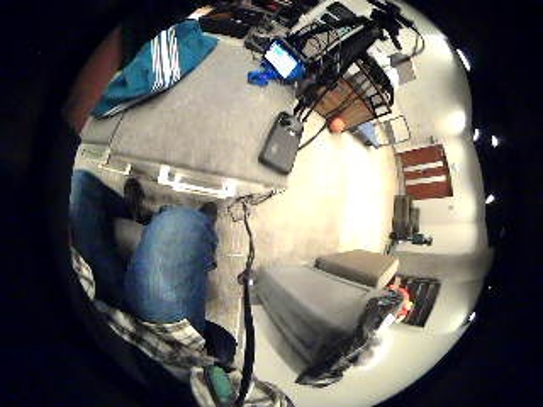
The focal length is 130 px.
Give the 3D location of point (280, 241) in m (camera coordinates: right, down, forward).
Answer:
(0.039, 0.338, 0.915)

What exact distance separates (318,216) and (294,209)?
25.1cm

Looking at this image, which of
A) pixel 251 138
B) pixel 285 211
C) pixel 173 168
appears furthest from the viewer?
pixel 285 211

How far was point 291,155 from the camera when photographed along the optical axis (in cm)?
26.1

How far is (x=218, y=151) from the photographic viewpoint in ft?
0.71

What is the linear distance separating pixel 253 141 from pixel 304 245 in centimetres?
95.4

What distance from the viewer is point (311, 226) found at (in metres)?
1.02

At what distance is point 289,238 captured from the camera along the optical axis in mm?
944

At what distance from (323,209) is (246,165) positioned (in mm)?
980

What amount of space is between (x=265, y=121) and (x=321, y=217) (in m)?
0.98

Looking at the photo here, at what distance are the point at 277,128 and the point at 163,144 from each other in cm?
22.5

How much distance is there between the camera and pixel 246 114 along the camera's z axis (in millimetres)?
244

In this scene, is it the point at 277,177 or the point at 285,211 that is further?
the point at 285,211

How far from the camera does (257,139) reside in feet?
0.83

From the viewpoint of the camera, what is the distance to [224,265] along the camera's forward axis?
2.351 feet

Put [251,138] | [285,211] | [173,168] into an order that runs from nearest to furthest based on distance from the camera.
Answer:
1. [173,168]
2. [251,138]
3. [285,211]

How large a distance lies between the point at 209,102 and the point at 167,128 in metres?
0.10

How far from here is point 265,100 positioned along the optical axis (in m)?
0.27

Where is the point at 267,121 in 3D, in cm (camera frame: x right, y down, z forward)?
(-1.9, -17.1, 26.6)

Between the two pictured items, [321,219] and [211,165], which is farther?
[321,219]

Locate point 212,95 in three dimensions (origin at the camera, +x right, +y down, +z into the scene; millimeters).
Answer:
(-132, -213, 207)

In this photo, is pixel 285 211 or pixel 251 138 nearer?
pixel 251 138

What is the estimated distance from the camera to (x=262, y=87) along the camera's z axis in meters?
0.26
